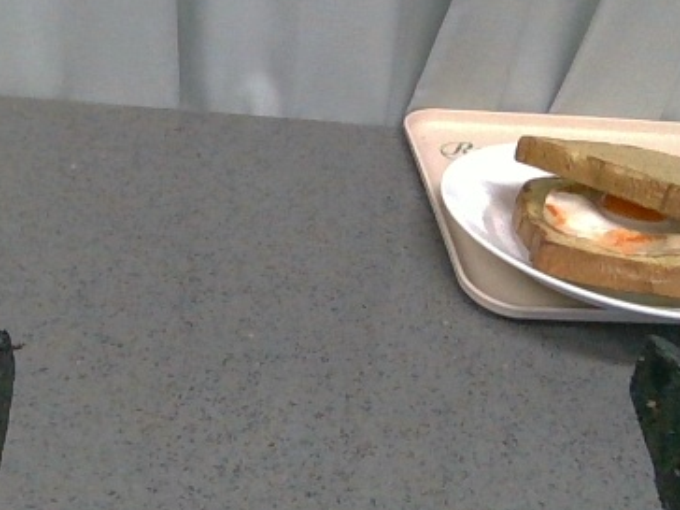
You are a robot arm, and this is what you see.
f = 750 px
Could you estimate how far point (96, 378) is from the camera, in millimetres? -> 388 mm
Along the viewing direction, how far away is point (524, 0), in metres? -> 0.622 m
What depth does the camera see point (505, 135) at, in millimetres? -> 676 mm
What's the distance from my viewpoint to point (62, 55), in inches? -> 24.6 in
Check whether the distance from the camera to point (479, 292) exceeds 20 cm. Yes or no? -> yes
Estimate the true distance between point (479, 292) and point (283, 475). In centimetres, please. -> 17.7 cm
